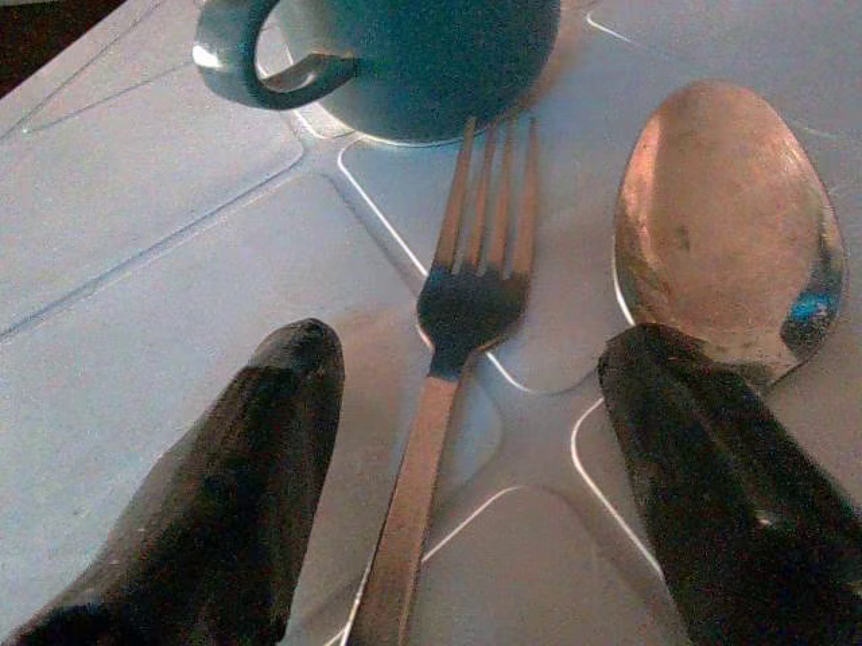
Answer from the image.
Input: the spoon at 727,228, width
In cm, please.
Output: Something like 4.5 cm.
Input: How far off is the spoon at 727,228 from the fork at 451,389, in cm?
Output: Close to 6.1 cm.
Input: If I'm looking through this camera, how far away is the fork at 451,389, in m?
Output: Close to 0.102 m.
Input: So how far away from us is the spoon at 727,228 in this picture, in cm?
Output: The camera is 10.3 cm from the spoon at 727,228.
